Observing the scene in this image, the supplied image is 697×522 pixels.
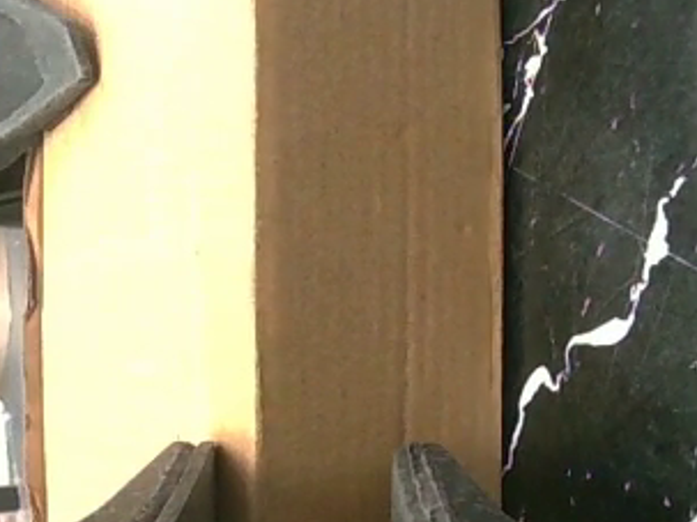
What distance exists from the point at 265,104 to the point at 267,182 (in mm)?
11

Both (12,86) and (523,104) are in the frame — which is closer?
(523,104)

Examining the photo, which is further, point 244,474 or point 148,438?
point 148,438

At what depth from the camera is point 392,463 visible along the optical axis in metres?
0.144

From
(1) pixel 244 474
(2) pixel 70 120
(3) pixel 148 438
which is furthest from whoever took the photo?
(2) pixel 70 120

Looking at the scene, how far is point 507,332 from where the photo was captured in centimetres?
16.3

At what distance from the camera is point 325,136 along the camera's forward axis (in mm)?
141

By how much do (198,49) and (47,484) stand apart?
0.342 ft

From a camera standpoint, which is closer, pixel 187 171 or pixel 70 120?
pixel 187 171

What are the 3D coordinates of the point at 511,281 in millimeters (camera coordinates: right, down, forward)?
(29, 4, 163)

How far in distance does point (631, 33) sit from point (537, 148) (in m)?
0.026

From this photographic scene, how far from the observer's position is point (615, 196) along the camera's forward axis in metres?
0.140

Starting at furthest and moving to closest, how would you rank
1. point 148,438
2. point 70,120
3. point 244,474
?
point 70,120 → point 148,438 → point 244,474

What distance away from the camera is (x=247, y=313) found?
5.28 inches

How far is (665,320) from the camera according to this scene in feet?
0.423

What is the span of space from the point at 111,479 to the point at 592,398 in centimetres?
9.0

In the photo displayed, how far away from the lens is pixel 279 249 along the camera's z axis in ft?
0.445

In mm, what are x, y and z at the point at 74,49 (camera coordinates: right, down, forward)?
(-52, -40, 177)

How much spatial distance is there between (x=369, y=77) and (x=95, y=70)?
63 mm

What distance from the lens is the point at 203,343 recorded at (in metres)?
0.144

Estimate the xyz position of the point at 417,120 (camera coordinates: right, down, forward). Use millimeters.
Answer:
(11, -23, 151)

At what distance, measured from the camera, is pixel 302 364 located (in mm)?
137

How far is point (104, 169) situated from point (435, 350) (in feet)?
0.242
